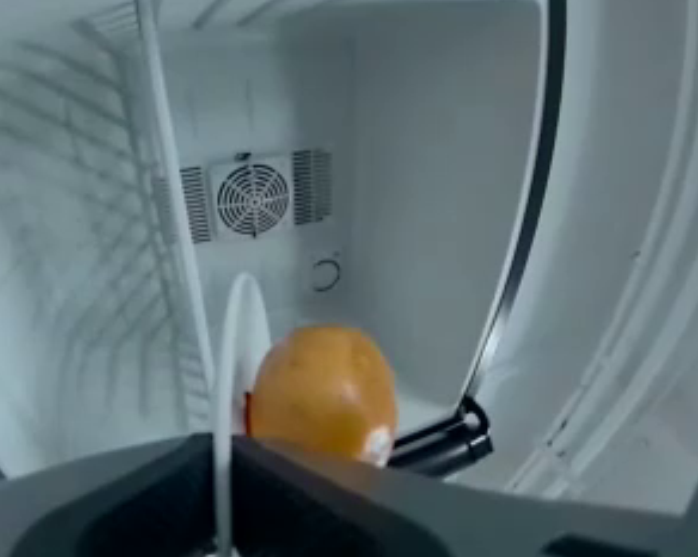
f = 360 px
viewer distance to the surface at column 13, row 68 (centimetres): 19
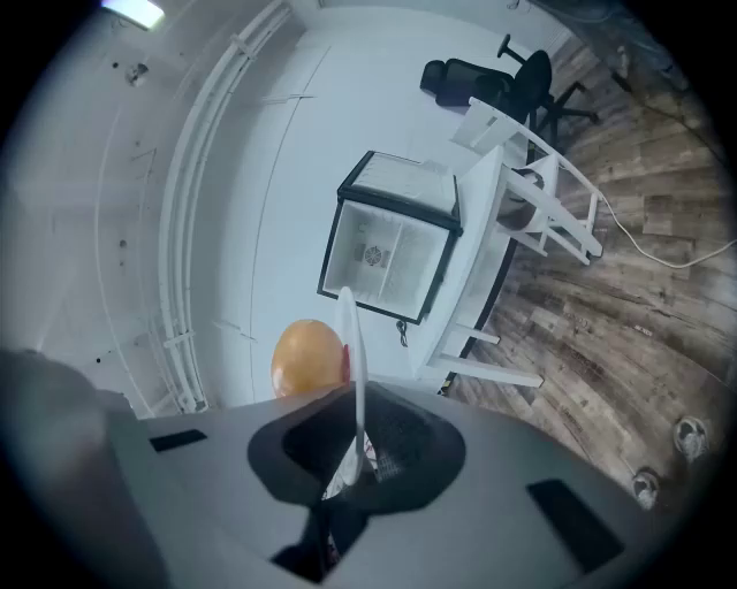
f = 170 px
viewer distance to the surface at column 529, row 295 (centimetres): 89
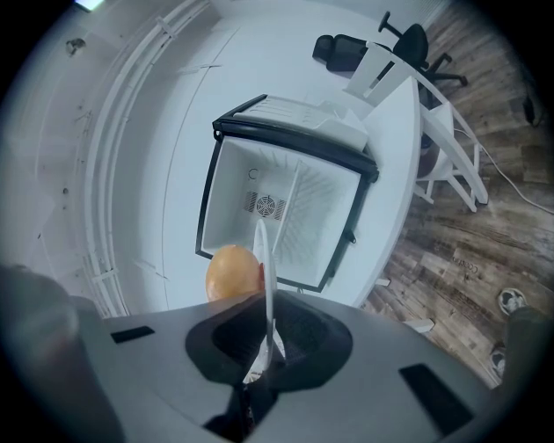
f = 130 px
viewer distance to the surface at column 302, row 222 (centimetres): 57
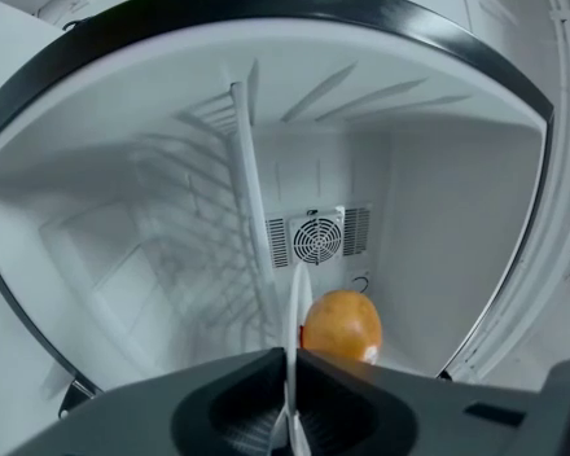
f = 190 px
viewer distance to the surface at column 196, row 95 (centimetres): 9
